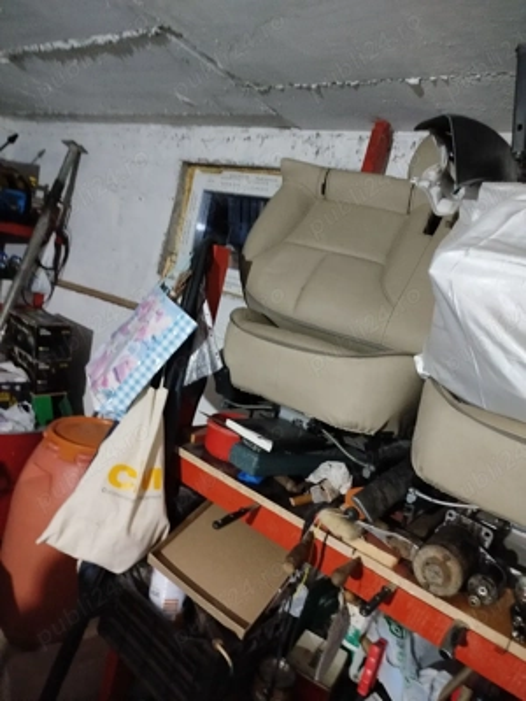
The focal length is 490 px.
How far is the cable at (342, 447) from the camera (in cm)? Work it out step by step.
Opposite edges: (321, 431), (372, 470)
Physical size parallel to the image plane: about 15.2 cm
Size in the image = sqrt((372 - 321)^2 + (470 - 431)^2) = 64 px
Depth = focal length * physical size / size in the image = 490 * 15.2 / 64 = 116.4 cm
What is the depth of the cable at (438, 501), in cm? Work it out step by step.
Opposite edges: (408, 491), (476, 511)
Physical size parallel to the image plane: about 14.4 cm
Size in the image = sqrt((476 - 408)^2 + (511 - 491)^2) = 71 px
Depth = focal length * physical size / size in the image = 490 * 14.4 / 71 = 99.4 cm
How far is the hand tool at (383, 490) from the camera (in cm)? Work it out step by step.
Opposite edges: (359, 512), (412, 468)
Physical size parallel to the image plane: about 16.2 cm
Size in the image = sqrt((412 - 359)^2 + (512 - 468)^2) = 69 px
Depth = focal length * physical size / size in the image = 490 * 16.2 / 69 = 115.0 cm
